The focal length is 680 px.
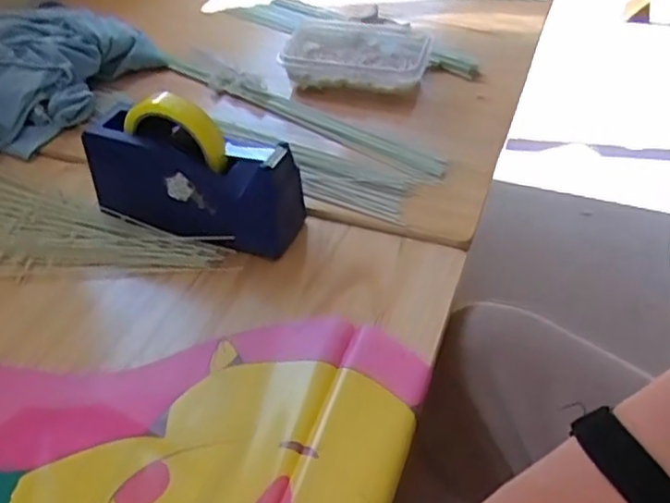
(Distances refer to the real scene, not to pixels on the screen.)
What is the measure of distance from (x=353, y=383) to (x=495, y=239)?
3.220ft

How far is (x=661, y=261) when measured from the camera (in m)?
1.32

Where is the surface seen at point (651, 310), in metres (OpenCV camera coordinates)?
(0.596, 0.111, 1.278)

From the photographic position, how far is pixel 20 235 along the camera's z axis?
659 mm

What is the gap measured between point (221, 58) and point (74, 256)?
0.35 meters

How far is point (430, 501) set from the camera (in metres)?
0.71

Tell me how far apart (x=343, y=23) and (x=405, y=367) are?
0.57 m

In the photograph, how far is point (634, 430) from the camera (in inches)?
11.66

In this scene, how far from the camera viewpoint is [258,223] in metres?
0.63

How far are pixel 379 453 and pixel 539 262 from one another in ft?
3.19

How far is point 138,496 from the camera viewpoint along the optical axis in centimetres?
46.8

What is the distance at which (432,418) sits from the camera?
1.927 ft

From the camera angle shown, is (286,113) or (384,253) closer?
(384,253)

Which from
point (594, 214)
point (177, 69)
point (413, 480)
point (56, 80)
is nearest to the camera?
point (413, 480)

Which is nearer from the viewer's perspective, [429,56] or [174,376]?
[174,376]

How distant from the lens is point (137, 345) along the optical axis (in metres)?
0.62

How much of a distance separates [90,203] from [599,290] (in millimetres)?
976

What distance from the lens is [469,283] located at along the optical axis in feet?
4.56

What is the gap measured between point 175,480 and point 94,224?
292 millimetres

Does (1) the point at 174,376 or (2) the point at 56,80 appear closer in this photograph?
(1) the point at 174,376

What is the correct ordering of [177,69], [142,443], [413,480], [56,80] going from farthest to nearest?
1. [177,69]
2. [56,80]
3. [413,480]
4. [142,443]

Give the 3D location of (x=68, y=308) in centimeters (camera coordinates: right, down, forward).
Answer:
(-24.2, 5.2, 61.7)

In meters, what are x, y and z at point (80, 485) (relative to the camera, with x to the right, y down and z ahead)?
(-0.176, 0.163, 0.471)
